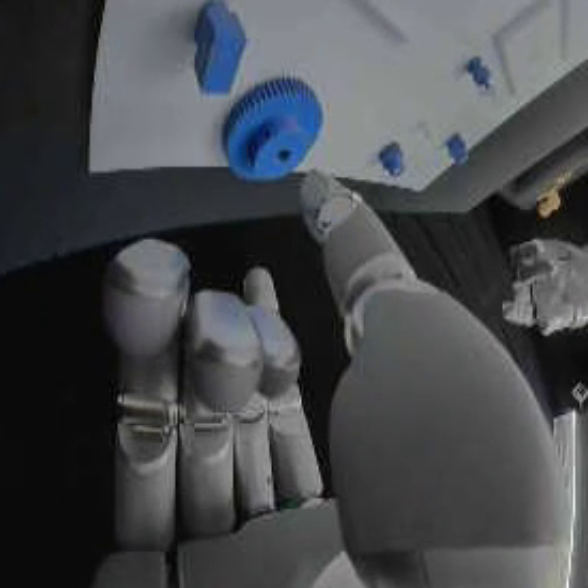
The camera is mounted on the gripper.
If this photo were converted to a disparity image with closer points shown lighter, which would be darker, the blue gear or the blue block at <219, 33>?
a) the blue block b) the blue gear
b) the blue gear
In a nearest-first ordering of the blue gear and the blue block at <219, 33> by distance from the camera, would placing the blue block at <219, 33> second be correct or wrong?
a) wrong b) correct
a) wrong
